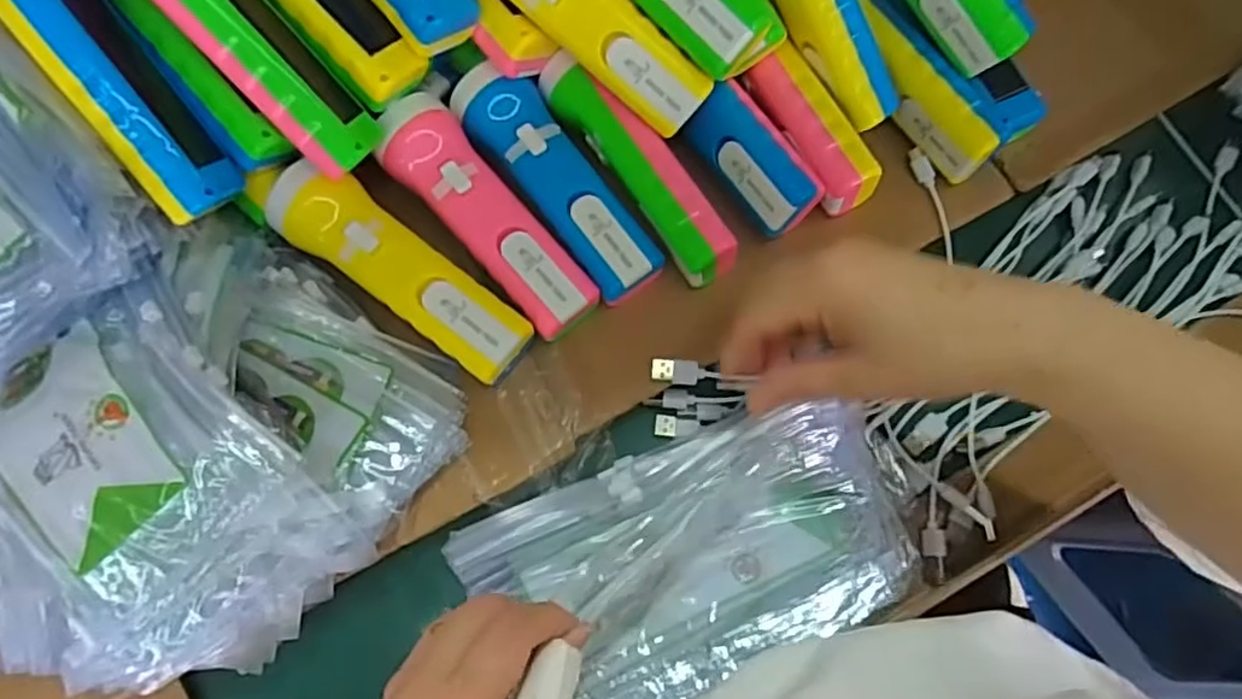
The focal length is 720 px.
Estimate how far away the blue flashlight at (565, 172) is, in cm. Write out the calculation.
Opposite edges: (469, 69), (635, 287)
Physical size ≈ 16.5 cm
Size in the image = √((635 - 469)² + (287 - 69)²) = 274 px
Depth = focal length × physical size / size in the image = 720 × 16.5 / 274 = 43.4 cm
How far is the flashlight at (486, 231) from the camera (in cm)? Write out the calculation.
Opposite edges: (386, 107), (581, 314)
Physical size ≈ 16.7 cm
Size in the image = √((581 - 386)² + (314 - 107)²) = 284 px
Depth = focal length × physical size / size in the image = 720 × 16.7 / 284 = 42.3 cm
